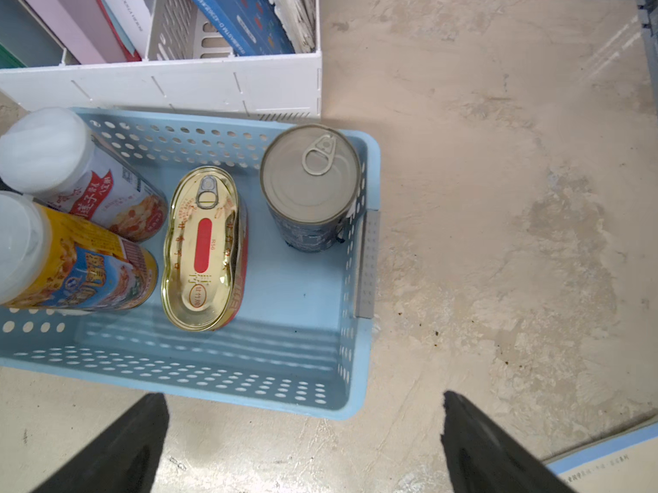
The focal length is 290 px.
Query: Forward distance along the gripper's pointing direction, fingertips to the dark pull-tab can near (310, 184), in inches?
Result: ~5.9 inches
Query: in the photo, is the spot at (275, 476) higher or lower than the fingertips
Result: lower
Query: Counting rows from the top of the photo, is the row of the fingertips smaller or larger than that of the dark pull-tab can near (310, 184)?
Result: larger
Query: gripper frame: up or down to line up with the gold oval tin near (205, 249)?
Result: down
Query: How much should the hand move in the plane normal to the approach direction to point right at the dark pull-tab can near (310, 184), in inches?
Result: right by 0.1 inches and up by 1.2 inches
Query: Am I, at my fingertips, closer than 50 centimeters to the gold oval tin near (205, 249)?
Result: yes
